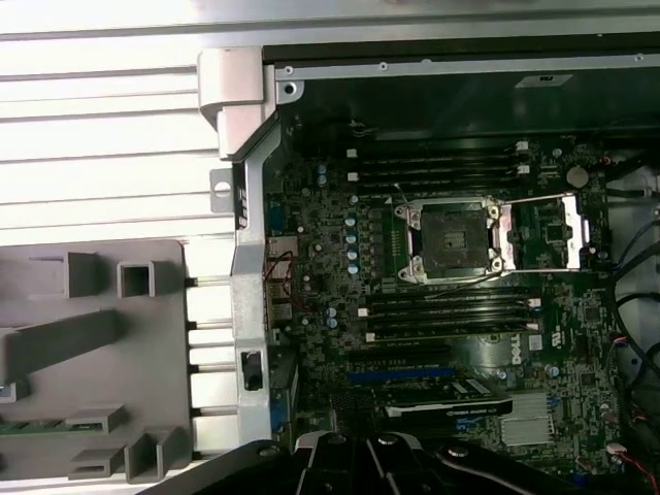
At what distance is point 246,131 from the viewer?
0.213 meters

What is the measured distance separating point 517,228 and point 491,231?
2.6 cm

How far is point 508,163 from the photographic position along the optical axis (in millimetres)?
359

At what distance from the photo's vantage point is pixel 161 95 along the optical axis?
38.2 cm

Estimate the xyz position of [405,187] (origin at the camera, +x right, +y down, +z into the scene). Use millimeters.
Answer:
(69, -57, 361)

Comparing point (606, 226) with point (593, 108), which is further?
point (606, 226)

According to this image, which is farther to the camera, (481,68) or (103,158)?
(103,158)

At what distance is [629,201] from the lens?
38.2cm

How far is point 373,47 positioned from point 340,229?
172mm

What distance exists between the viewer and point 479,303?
14.12 inches

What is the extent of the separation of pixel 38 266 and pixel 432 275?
14.02 inches

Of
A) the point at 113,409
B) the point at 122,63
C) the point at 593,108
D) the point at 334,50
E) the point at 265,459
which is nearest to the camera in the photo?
the point at 265,459

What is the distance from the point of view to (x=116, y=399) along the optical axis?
36.7 cm

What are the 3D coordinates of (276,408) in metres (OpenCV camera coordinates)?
(-0.030, 0.093, 0.240)

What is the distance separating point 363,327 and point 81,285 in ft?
0.803

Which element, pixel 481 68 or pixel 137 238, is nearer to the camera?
pixel 481 68

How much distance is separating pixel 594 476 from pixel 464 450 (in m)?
0.354

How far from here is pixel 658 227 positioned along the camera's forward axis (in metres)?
0.373

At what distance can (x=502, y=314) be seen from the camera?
0.357 m

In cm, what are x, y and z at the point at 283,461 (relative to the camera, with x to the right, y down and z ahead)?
(-1.1, 5.2, 10.0)

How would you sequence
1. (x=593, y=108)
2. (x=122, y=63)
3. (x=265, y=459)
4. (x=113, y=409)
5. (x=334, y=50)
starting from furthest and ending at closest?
(x=122, y=63)
(x=113, y=409)
(x=593, y=108)
(x=334, y=50)
(x=265, y=459)

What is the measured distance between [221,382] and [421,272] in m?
0.206

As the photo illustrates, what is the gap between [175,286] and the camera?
37.2 cm
